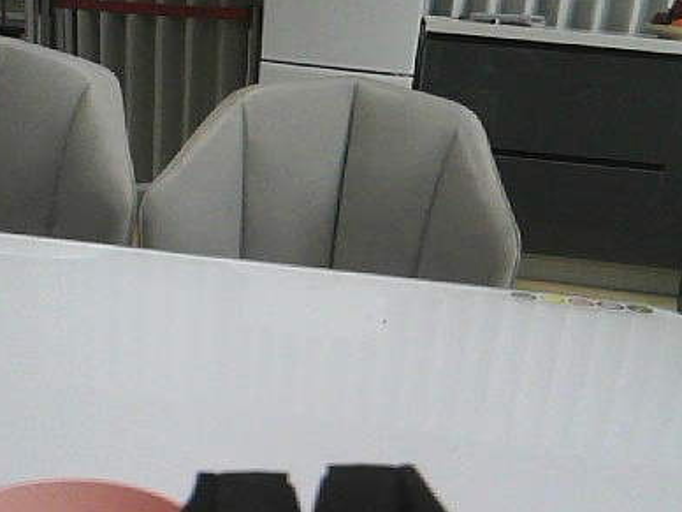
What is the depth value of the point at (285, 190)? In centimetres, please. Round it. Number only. 117
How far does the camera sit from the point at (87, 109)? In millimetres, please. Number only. 1154
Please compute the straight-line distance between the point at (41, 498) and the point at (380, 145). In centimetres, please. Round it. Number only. 86
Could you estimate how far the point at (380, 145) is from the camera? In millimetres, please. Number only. 1173
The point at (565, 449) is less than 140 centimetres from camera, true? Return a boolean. true
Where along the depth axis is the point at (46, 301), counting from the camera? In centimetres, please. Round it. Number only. 73
